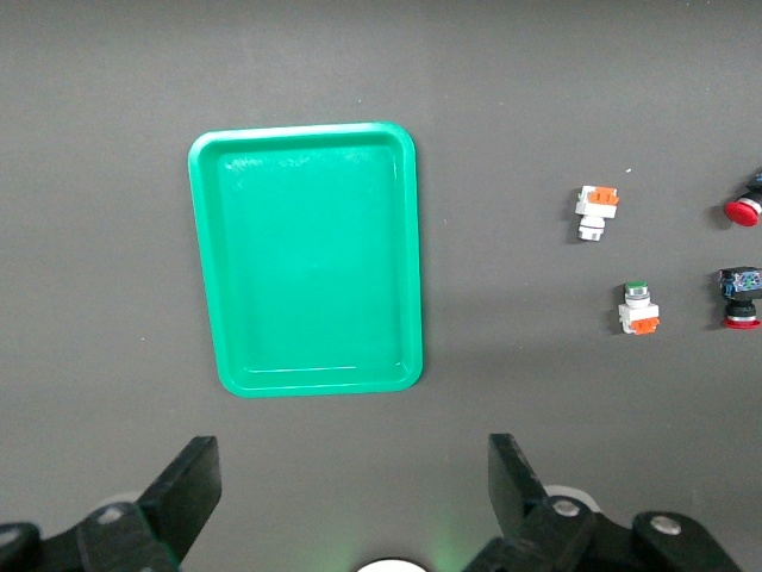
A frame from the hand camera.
1. is the green tray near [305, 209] more right than the gripper fingers
Format: JSON
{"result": false}
2. how far do I still have to push forward to be even with the green tray
Use centimetres. Format: JSON
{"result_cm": 41.8}
